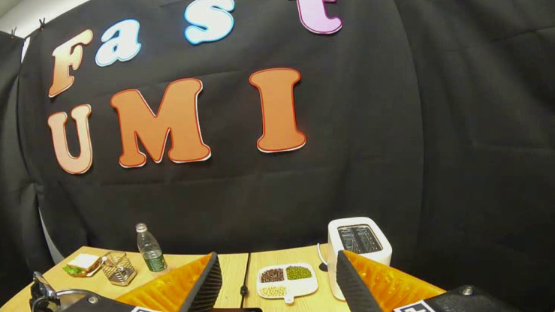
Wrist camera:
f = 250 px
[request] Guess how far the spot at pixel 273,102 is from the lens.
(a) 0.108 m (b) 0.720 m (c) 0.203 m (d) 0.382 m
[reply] (b)
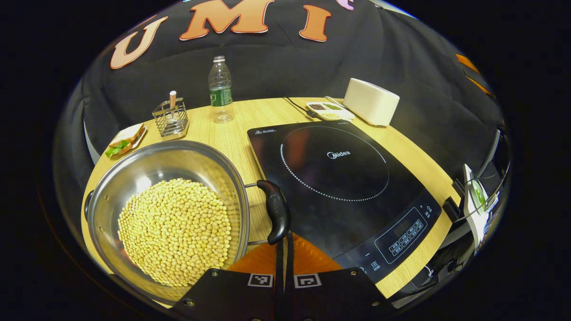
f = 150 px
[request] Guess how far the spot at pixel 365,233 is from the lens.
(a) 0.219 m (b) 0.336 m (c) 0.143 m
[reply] (c)
